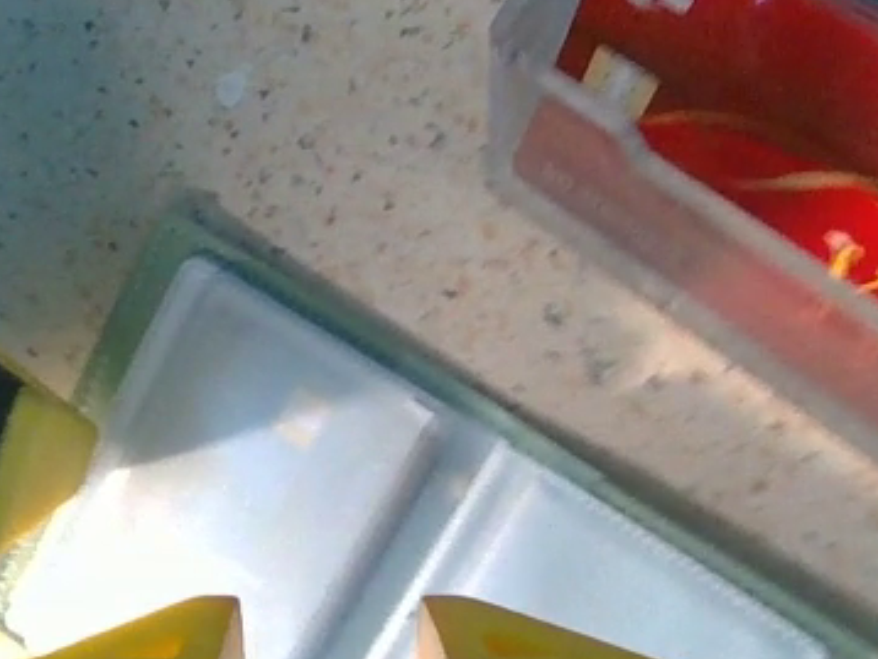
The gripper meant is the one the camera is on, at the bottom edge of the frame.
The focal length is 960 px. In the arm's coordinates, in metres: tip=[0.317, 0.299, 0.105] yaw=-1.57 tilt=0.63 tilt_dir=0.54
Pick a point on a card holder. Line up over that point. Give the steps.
Card holder: pixel (459, 549)
Where the gripper would land: (493, 509)
Error right in the image: about -0.007 m
Error up in the image: about -0.007 m
Image right, in the arm's axes = (cos(yaw), sin(yaw)) = (cos(-1.57), sin(-1.57)) = (0.001, -1.000)
Image up, in the arm's axes = (-sin(yaw), cos(yaw)) = (1.000, 0.001)
Move = error right * image right + error up * image up = -0.007 * (0.001, -1.000) + (-0.007) * (1.000, 0.001) = (-0.007, 0.007) m
Goal = tip + move = (0.317, 0.299) + (-0.007, 0.007) = (0.310, 0.306) m
Distance to move = sqrt((-0.007)^2 + 0.007^2) = 0.010 m
Lined up to begin with (within 0.02 m)? 0.010 < 0.02, so yes
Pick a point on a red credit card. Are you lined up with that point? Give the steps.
Red credit card: pixel (803, 160)
Where the gripper would land: (493, 509)
Error right in the image: about 0.049 m
Error up in the image: about 0.054 m
Image right, in the arm's axes = (cos(yaw), sin(yaw)) = (cos(-1.57), sin(-1.57)) = (0.001, -1.000)
Image up, in the arm's axes = (-sin(yaw), cos(yaw)) = (1.000, 0.001)
Move = error right * image right + error up * image up = 0.049 * (0.001, -1.000) + 0.054 * (1.000, 0.001) = (0.054, -0.049) m
Goal = tip + move = (0.317, 0.299) + (0.054, -0.049) = (0.371, 0.250) m
Distance to move = sqrt(0.054^2 + (-0.049)^2) = 0.073 m
Lined up (within 0.02 m)? 0.073 >= 0.02, so no
